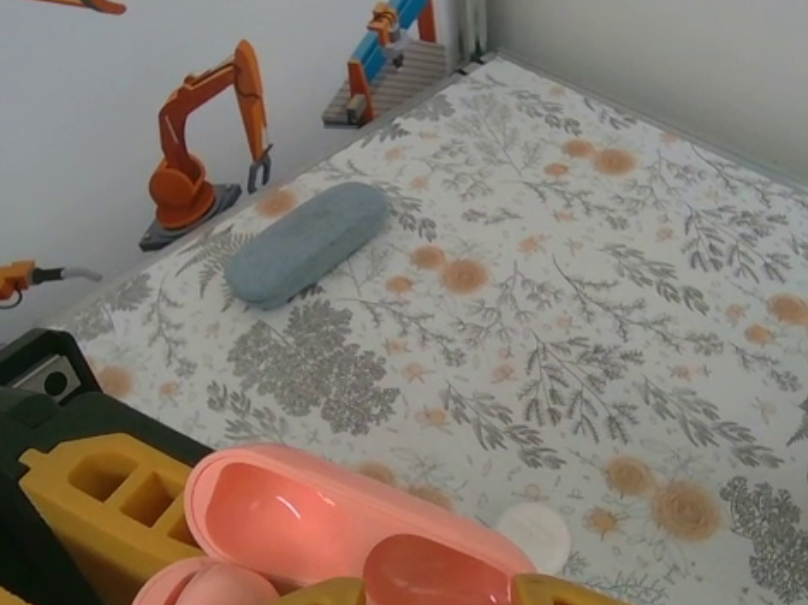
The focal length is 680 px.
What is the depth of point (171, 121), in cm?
65.1
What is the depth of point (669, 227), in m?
0.59
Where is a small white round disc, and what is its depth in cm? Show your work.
Position in the image: (533, 537)
Opposite edges: (511, 507), (566, 557)
Apparent size = √((566 − 511)² + (557 − 507)²) = 74 px
Physical size ≈ 4.4 cm
Distance from the camera = focal length × physical size / apparent size = 680 × 4.4 / 74 = 40.4 cm
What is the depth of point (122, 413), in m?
0.14
